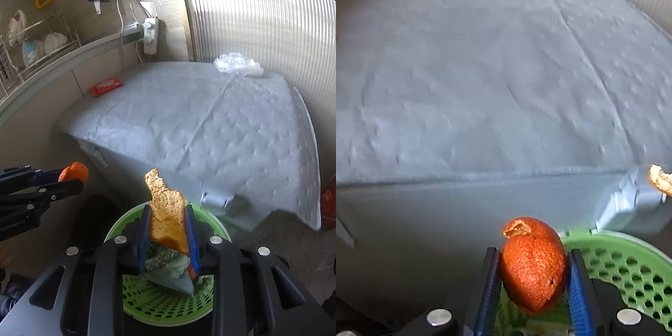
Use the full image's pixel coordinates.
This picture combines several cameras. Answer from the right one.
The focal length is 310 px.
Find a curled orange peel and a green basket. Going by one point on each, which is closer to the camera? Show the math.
Curled orange peel: at (532, 271), depth ≈ 10.7 cm
Green basket: at (647, 277), depth ≈ 36.9 cm
Depths: 10.7 < 36.9
Closer: curled orange peel
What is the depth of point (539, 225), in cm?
12.3
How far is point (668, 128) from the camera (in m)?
0.235
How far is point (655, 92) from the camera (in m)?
0.262
